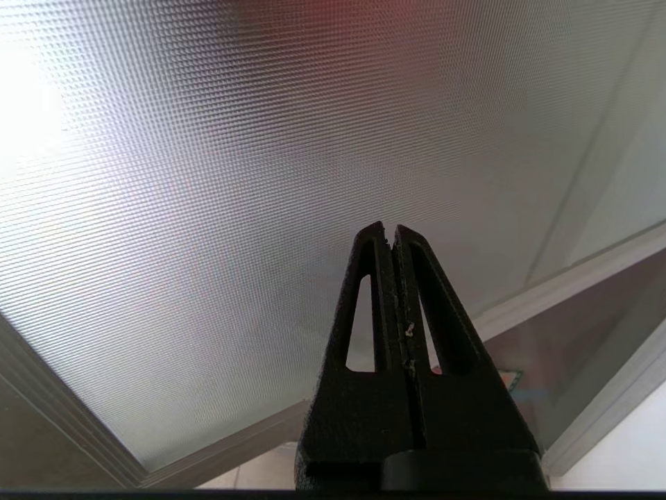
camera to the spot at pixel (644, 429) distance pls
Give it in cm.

66.9 centimeters

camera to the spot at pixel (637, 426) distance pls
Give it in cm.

68.7 centimeters

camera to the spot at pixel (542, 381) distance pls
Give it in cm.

66.0 centimeters

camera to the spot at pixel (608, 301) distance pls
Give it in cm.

50.5 centimeters

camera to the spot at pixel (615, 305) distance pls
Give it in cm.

50.9 centimeters

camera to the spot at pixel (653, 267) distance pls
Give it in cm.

45.4 centimeters

